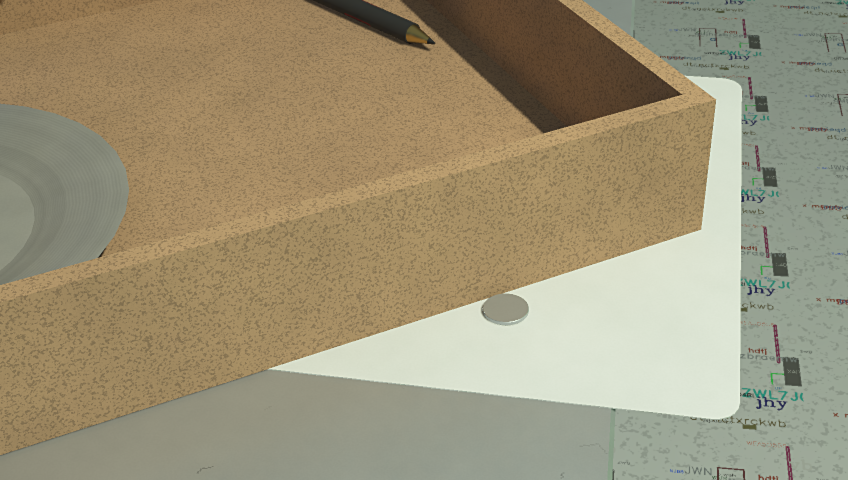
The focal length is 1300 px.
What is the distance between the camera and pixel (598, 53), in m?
Around 0.678 meters.

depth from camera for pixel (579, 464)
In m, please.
About 0.526 meters from the camera.

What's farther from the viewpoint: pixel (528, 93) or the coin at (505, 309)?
Pixel (528, 93) is further away.

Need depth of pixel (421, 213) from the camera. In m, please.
Approximately 0.569 meters.

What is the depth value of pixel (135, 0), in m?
Close to 0.877 meters.

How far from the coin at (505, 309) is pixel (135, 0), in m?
The distance is about 0.408 meters.

